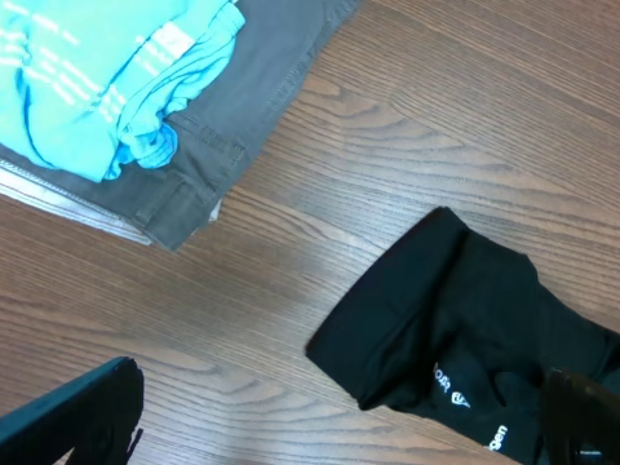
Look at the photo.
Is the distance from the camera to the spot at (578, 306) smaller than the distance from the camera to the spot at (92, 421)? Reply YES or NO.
NO
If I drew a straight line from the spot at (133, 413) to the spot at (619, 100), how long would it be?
I'd say 19.9 in.
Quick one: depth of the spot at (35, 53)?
That's 11.2 in.
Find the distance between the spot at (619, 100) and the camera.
About 16.0 in.
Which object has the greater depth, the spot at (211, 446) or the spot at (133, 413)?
I think the spot at (211, 446).
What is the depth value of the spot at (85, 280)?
That's 15.4 in.
